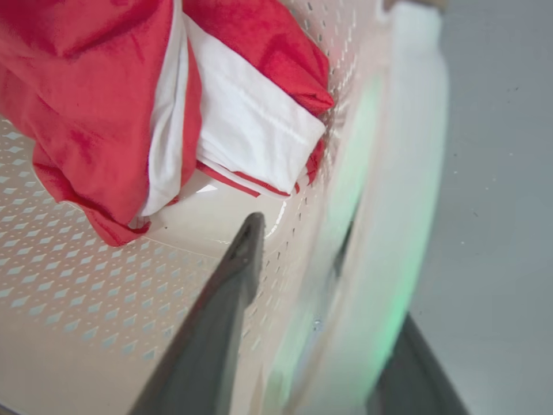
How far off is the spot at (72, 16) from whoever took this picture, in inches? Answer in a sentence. The range from the camera to the spot at (72, 16) is 6 in.
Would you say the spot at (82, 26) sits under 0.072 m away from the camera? no
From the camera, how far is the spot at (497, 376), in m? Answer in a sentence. The spot at (497, 376) lies at roughly 0.26 m from the camera.
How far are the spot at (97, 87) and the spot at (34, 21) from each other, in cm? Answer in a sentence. Taking depth into account, the spot at (97, 87) and the spot at (34, 21) are 4 cm apart.
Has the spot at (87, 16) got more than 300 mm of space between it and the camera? no
